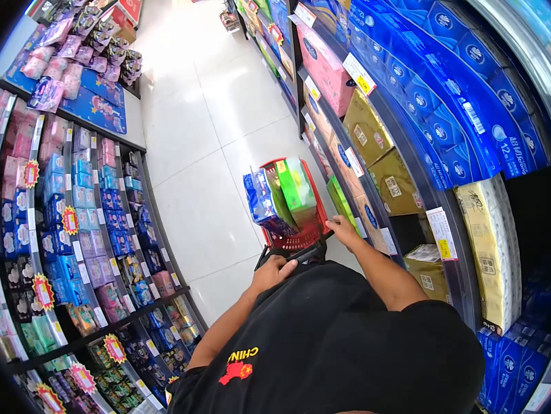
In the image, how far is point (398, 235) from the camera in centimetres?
80.9

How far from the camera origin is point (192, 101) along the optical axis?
1491mm

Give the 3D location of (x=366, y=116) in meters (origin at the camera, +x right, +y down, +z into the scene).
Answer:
(0.199, -0.202, 0.410)

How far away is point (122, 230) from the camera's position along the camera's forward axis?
103.7 centimetres

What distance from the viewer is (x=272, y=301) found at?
376 mm

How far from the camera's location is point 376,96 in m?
0.320

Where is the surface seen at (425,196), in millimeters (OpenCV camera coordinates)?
(254, -17, 297)

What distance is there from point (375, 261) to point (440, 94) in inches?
15.19

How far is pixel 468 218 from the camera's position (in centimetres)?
24.5

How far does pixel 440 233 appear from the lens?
28.2cm

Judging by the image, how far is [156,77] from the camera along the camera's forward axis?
5.387ft

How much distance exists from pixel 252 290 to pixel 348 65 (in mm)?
552

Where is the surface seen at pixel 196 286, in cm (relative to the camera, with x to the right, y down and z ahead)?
(-68.7, 67.8, 165.5)

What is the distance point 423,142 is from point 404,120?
0.159 ft

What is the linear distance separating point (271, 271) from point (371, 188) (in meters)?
0.373

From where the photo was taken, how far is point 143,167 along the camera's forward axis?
152.3 centimetres
